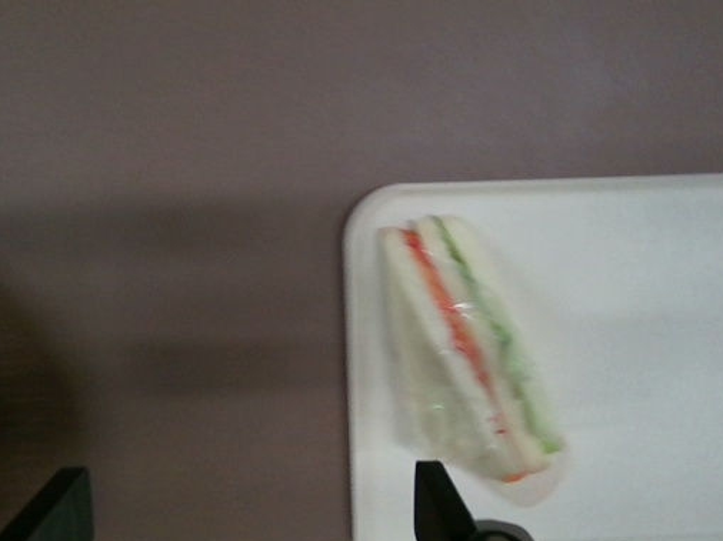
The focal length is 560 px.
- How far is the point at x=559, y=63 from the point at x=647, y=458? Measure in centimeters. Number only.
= 26.4
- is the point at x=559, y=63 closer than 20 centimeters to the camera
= no
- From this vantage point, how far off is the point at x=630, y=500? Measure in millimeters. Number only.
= 383
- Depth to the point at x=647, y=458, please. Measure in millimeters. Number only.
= 378
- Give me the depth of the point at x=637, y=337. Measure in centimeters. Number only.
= 36.1
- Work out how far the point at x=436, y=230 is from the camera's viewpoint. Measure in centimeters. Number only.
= 33.6
